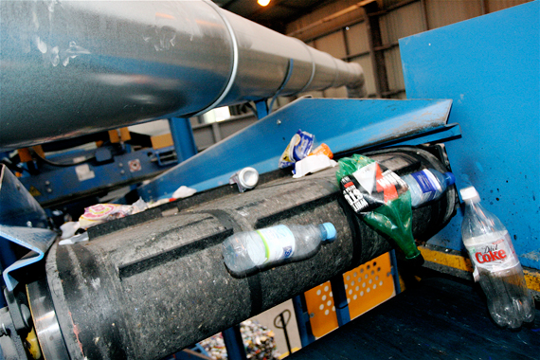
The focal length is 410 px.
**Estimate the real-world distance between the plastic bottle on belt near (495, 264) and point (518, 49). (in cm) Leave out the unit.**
44.9

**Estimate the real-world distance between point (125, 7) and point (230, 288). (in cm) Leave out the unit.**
51.3

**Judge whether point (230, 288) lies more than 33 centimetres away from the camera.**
yep

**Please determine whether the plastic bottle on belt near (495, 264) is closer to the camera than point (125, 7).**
nope

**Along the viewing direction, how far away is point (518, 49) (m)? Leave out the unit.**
0.862

